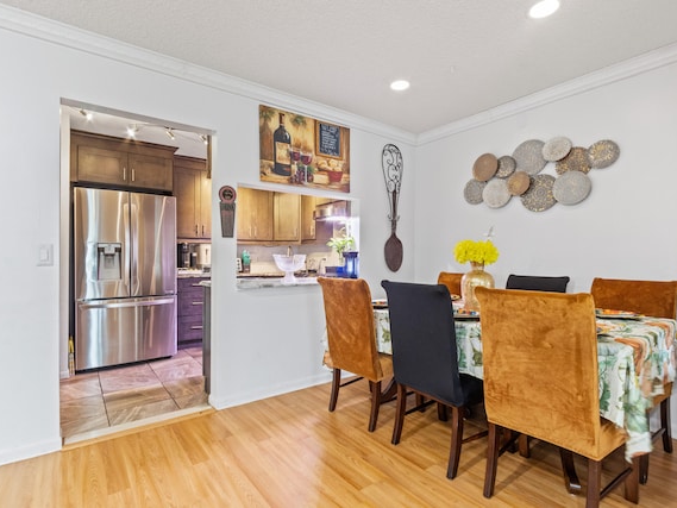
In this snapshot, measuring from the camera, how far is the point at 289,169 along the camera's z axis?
319 cm

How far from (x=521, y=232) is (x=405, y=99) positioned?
154 centimetres

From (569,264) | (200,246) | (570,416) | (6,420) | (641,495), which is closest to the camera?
(570,416)

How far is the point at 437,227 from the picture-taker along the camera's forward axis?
395cm

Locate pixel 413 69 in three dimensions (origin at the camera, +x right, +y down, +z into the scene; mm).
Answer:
(543, -1330, 2678)

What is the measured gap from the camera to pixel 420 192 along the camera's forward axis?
13.6 ft

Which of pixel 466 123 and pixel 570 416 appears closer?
pixel 570 416

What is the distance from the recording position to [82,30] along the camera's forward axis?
225 centimetres

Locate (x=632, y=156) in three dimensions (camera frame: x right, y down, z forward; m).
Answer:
(2.05, -0.68, 2.56)

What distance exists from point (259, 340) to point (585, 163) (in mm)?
2876

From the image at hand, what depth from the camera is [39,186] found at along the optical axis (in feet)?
7.22

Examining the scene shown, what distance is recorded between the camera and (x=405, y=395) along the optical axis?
2.23 metres

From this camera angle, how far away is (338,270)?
3.82 m

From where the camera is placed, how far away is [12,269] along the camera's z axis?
2.12 meters

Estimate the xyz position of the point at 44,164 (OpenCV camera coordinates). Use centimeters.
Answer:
(-172, -52, 221)

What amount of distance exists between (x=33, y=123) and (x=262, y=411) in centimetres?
233

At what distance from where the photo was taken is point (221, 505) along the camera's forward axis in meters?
1.72

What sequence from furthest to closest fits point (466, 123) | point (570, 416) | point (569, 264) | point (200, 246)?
point (200, 246) > point (466, 123) > point (569, 264) > point (570, 416)

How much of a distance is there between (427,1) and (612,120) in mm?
1697

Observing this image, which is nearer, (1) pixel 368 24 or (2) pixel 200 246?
(1) pixel 368 24

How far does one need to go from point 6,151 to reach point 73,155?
1986mm

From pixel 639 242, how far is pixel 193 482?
3.13m

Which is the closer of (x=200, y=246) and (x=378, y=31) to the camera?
(x=378, y=31)
